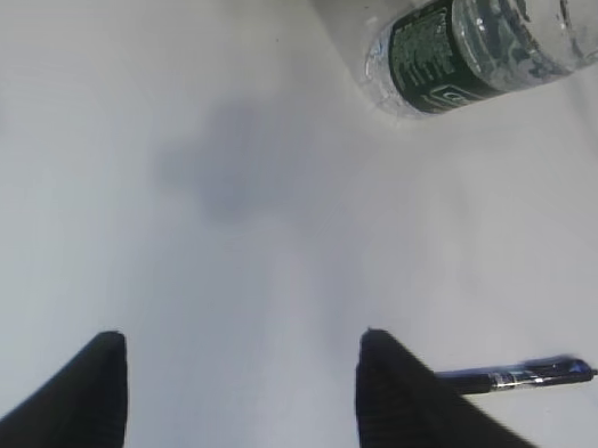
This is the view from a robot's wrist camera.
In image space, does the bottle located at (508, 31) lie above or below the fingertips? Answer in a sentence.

In the picture, the bottle located at (508, 31) is above the fingertips.

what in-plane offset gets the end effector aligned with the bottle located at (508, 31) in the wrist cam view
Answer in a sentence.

Lining up the fingers on the bottle located at (508, 31) means moving them 4.5 in to the right and 2.5 in up.

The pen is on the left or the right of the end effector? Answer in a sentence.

With the gripper as reference, the pen sits to the right.

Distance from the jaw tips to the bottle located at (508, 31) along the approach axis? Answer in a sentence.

Moving straight along its axis, the tool tip reaches the level of the bottle located at (508, 31) after 6.1 in.

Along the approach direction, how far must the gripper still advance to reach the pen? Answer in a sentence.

Along the gripper's pointing direction, the pen lies ahead of the fingertips by 8.5 in.

